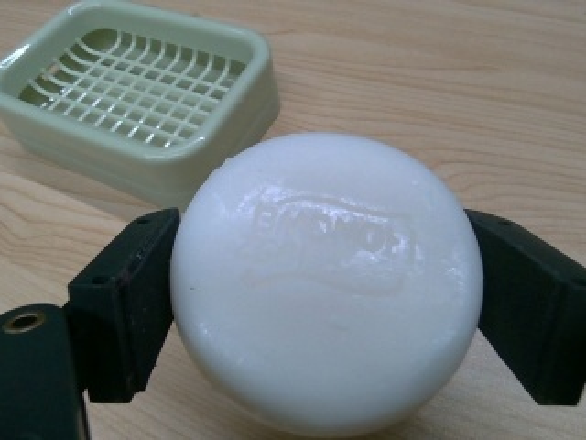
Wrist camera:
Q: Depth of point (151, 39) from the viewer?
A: It's about 20.6 centimeters away.
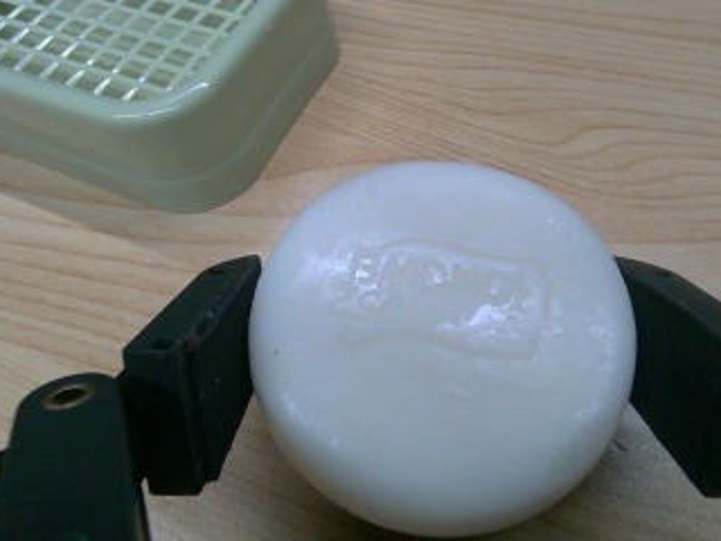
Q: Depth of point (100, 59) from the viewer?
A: It's about 15.0 centimeters away.
